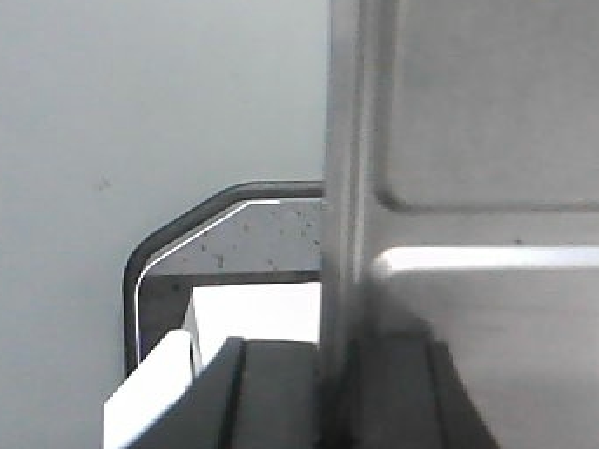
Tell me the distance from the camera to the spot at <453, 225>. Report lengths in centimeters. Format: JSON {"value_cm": 12.8}
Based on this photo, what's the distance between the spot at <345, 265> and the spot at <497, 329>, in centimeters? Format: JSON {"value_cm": 2.8}
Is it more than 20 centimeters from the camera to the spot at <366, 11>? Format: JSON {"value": false}
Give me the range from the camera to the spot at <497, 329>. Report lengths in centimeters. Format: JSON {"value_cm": 13.3}
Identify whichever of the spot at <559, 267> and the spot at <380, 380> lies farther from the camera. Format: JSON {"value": "spot at <559, 267>"}
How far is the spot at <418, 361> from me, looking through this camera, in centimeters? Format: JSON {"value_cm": 11.3}
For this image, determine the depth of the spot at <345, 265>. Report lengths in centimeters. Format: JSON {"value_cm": 12.3}
